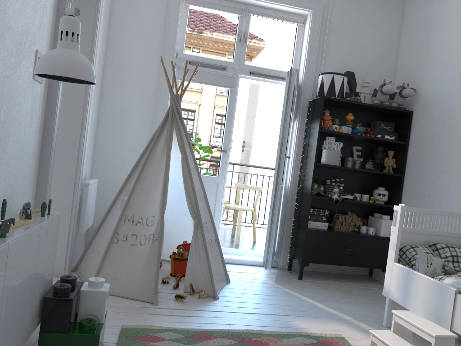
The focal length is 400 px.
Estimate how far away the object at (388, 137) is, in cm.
380.2
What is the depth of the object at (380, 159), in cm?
393.6
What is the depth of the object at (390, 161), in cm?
388.9
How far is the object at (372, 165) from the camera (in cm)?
386.2
